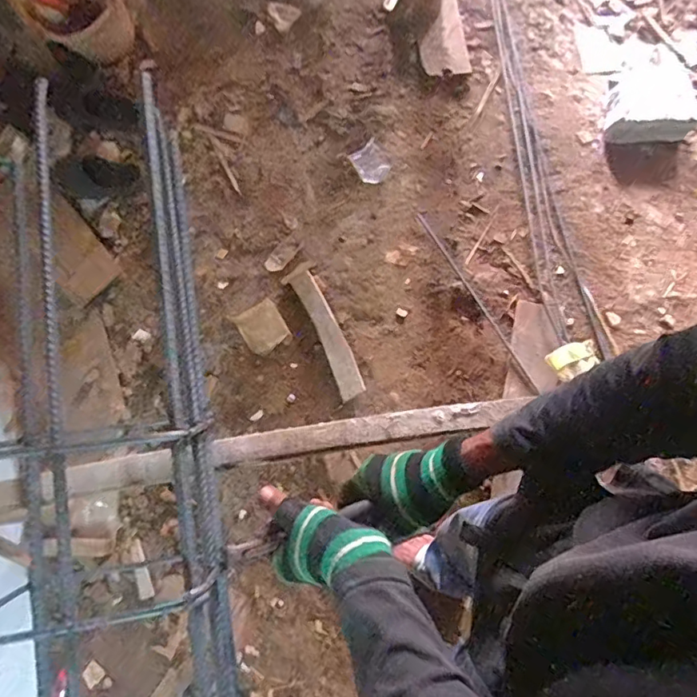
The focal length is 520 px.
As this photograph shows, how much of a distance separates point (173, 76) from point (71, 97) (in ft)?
1.027

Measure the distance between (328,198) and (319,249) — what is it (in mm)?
166

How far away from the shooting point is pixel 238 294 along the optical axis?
56.48 inches

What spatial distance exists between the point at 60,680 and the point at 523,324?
1.463 metres

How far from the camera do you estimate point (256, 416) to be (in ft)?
4.458

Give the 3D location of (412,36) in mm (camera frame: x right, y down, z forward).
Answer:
(196, -952, 1577)

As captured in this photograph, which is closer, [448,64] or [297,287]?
[297,287]

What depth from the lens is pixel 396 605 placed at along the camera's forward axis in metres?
0.418

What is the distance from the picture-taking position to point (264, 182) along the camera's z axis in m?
1.519

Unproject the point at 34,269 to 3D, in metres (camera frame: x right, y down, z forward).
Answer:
(-0.898, -0.225, 1.479)

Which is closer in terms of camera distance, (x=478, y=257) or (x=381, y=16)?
(x=478, y=257)

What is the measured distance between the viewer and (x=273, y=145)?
5.073ft

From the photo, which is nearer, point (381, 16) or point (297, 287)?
point (297, 287)

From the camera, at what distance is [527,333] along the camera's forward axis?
136.6 centimetres

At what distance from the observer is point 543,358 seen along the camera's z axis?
4.401 ft

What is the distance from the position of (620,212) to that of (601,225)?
0.075 metres

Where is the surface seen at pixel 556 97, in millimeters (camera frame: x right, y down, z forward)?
(636, -765, 1578)

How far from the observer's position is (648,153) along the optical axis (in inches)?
59.53

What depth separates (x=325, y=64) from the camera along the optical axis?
1.583 metres

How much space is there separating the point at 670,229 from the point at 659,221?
0.039m

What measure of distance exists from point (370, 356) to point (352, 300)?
0.166 metres
